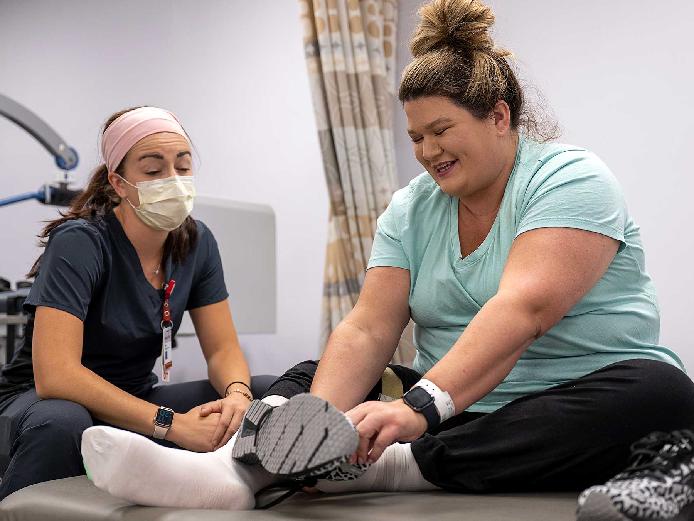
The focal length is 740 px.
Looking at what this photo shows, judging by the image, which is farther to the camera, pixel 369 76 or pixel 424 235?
pixel 369 76

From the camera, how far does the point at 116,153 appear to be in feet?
5.58

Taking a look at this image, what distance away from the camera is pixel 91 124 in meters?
4.24

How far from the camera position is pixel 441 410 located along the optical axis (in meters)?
1.03

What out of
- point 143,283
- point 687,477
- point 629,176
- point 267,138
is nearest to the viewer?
point 687,477

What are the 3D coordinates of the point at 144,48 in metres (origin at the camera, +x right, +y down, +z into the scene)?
(-1.10, -1.15, 4.03)

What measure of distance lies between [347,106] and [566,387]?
1989mm

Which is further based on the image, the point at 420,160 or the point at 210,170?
the point at 210,170

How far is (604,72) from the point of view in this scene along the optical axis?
2.75 metres

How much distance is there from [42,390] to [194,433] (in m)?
0.30

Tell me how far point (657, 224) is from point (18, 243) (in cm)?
354

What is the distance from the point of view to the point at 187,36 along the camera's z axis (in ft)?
12.7

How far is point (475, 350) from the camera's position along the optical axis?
107 cm

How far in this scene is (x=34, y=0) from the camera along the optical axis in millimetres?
4489

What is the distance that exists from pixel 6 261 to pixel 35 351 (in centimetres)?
335

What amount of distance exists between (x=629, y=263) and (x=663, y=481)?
48 centimetres

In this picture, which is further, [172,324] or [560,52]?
[560,52]

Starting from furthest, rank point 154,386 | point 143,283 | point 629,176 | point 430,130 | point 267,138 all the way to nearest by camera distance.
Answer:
point 267,138 → point 629,176 → point 154,386 → point 143,283 → point 430,130

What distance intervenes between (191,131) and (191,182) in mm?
2261

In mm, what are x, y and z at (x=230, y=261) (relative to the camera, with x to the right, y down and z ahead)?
(-442, 2, 2817)

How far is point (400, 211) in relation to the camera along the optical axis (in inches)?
58.2

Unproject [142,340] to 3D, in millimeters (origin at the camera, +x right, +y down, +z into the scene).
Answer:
(-456, 177, 1650)

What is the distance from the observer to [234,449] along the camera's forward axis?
1.08m
